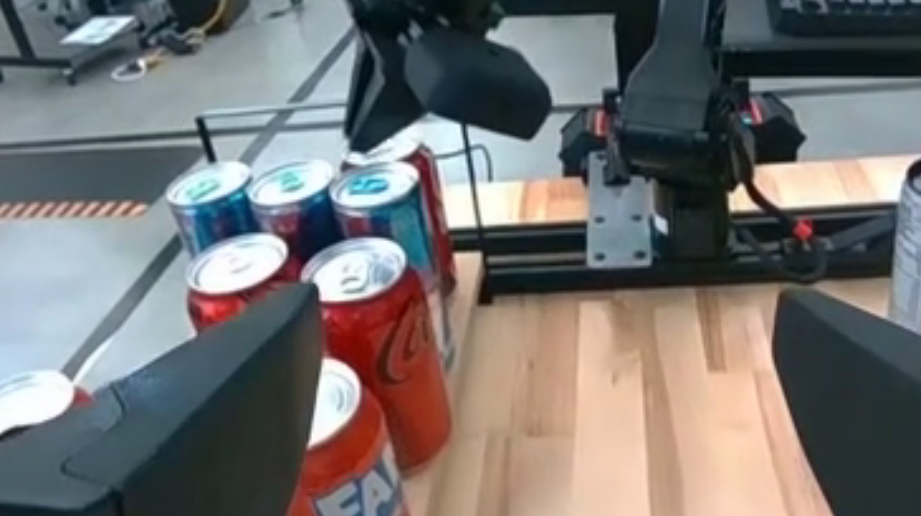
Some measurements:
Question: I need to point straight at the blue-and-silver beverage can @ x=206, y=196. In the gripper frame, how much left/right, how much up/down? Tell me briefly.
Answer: The gripper should go 17.3cm to the left and 12.3cm down.

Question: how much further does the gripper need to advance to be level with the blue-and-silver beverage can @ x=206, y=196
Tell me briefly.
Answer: Roughly 36.1cm ahead of the tips.

